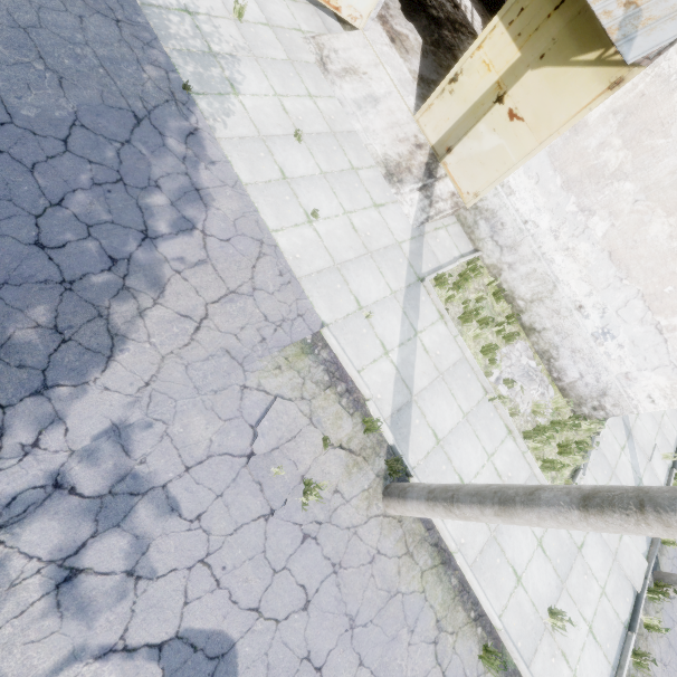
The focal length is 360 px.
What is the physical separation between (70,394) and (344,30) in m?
11.5

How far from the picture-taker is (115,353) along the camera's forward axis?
15.1 feet

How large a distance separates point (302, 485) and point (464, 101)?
927 cm

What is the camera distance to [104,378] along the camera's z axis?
175 inches

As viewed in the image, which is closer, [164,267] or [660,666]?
[164,267]

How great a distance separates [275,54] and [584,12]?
20.4 feet

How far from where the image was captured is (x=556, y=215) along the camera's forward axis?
8.22 meters

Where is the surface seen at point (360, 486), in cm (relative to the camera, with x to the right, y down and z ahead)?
(35, 240, 575)

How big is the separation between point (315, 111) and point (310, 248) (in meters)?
3.82

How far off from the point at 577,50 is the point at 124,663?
11.7 m

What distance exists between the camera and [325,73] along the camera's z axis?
9.04 m

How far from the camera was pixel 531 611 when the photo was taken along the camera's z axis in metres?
6.67

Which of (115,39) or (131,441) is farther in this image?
(115,39)

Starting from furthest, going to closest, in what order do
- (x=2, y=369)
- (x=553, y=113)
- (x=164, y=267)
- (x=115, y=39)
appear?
(x=553, y=113) → (x=115, y=39) → (x=164, y=267) → (x=2, y=369)

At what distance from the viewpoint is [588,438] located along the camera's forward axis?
9182 millimetres

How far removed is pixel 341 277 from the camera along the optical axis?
7.05 meters

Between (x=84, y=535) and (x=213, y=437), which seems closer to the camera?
(x=84, y=535)

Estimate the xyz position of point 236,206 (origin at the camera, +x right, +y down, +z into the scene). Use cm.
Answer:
(-182, -234, 635)

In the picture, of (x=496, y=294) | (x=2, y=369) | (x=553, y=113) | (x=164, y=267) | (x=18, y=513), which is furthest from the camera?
(x=496, y=294)

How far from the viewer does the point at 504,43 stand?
773cm

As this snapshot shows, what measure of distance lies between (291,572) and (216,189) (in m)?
6.14

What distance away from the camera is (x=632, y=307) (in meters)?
7.86

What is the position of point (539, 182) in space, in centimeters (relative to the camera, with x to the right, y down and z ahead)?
(454, -353, 824)
